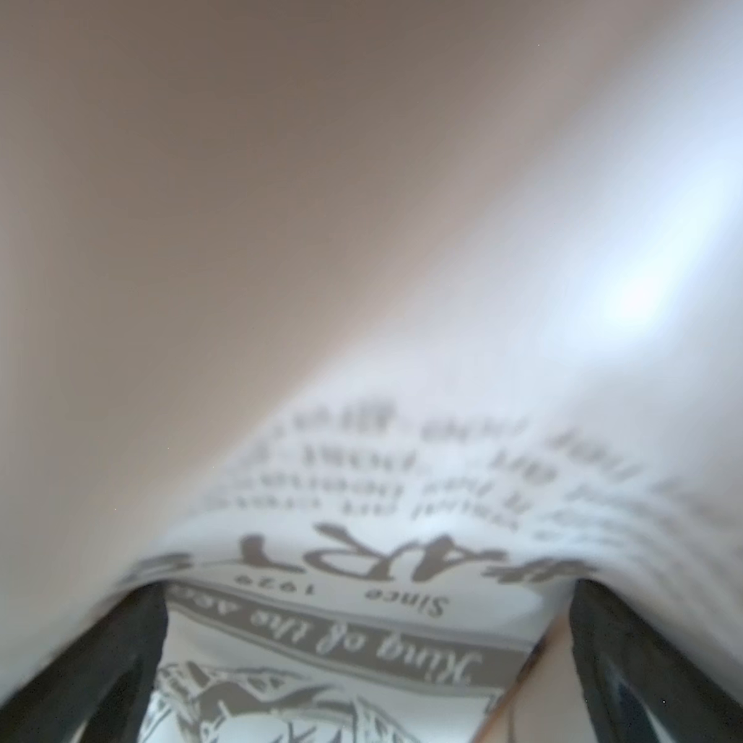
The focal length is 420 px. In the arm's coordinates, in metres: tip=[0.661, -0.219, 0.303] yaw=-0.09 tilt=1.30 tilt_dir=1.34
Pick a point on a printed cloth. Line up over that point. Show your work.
Printed cloth: at (371, 642)
Spot straight below the gripper: (373, 599)
Error right in the picture ≈ 0.006 m
Error up in the picture ≈ -0.004 m
Picture right, in the arm's axes = (cos(yaw), sin(yaw)) = (cos(-0.09), sin(-0.09)) = (0.996, -0.090)
Picture up, in the arm's axes = (-sin(yaw), cos(yaw)) = (0.090, 0.996)
Move = error right * picture right + error up * picture up = 0.006 * (0.996, -0.090) + (-0.004) * (0.090, 0.996) = (0.006, -0.005) m
Target = tip + move = (0.661, -0.219) + (0.006, -0.005) = (0.667, -0.224) m
Distance to move = sqrt(0.006^2 + (-0.005)^2) = 0.008 m
Lined up before the move (within 0.02 m)? 0.008 < 0.02, so yes
